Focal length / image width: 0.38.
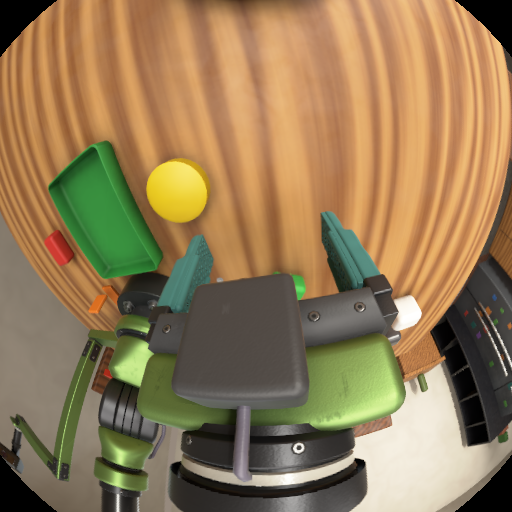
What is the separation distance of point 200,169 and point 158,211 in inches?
2.72

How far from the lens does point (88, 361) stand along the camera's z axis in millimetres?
274

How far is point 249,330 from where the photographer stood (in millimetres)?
43

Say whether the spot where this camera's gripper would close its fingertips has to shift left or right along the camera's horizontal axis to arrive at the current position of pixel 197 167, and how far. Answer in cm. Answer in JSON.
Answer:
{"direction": "left", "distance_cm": 6.8}

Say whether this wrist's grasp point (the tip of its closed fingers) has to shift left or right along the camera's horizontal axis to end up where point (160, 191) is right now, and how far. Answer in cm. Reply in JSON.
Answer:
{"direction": "left", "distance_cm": 11.0}

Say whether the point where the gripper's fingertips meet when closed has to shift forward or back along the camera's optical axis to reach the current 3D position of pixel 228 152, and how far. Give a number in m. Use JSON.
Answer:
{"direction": "forward", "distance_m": 0.028}

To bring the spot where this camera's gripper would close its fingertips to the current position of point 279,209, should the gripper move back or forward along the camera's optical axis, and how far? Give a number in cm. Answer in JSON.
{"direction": "forward", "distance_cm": 7.0}

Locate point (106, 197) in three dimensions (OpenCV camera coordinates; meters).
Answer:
(-0.206, -0.081, 0.206)

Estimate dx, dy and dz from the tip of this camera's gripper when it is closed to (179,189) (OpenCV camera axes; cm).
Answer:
(-8.7, -5.5, 3.0)

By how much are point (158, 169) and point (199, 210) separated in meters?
0.066

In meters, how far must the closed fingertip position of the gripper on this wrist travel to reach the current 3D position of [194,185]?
0.095

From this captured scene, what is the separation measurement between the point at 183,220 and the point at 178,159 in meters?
0.071

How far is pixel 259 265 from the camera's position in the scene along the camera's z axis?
0.283m

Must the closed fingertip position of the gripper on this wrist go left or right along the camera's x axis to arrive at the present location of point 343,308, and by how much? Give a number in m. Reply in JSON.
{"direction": "right", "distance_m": 0.026}

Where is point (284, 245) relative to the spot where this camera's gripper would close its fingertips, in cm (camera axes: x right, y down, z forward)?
(3.2, 0.1, 10.3)

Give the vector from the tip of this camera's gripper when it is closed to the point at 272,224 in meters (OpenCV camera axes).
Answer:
(0.015, -0.024, 0.083)

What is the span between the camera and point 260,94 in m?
0.146

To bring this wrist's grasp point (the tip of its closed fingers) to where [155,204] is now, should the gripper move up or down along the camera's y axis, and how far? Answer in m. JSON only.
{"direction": "up", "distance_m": 0.044}

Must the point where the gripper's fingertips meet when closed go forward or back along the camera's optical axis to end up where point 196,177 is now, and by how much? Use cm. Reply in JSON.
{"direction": "forward", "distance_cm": 2.5}

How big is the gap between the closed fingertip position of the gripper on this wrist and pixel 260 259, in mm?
120
